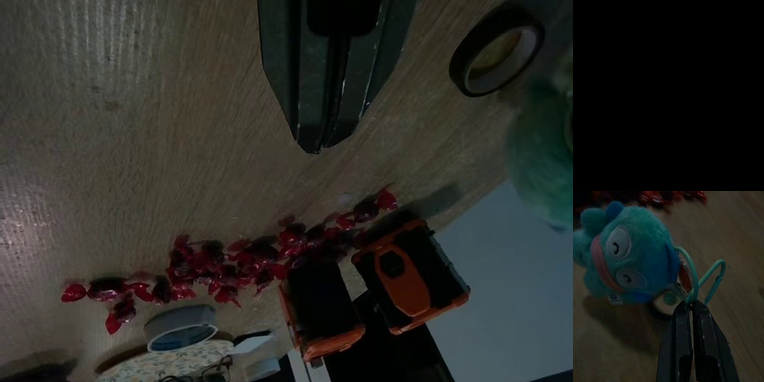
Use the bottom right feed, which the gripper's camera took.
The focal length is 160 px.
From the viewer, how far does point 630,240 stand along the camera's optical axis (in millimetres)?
106

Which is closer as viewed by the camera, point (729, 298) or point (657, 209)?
point (729, 298)

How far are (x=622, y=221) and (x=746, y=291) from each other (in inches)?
6.91

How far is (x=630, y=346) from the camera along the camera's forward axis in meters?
0.157

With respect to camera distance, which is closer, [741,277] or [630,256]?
[630,256]

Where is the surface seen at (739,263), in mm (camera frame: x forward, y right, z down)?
(237, 107, -35)

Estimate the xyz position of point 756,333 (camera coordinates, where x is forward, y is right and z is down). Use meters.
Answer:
(0.179, 0.100, 0.053)

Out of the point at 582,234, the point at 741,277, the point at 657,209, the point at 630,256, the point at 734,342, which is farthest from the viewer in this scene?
the point at 657,209

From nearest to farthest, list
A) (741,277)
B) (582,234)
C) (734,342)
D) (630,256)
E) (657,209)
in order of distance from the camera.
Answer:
(630,256) < (582,234) < (734,342) < (741,277) < (657,209)

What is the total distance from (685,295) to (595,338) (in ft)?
0.320

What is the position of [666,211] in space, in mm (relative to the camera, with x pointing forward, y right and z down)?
(279, -3, -130)

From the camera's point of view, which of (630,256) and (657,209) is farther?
(657,209)

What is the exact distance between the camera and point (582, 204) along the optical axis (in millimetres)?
231

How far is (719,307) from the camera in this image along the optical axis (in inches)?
7.56

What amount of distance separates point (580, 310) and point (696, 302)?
126 mm

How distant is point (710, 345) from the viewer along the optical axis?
6.9 cm

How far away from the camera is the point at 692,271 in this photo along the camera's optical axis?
10.1cm

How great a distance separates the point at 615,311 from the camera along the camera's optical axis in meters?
0.173

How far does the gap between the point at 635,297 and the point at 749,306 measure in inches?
5.71

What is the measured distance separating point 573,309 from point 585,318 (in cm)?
1.7

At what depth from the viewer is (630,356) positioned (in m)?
0.152

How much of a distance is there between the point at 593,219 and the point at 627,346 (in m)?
0.113

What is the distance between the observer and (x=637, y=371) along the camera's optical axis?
14.5cm
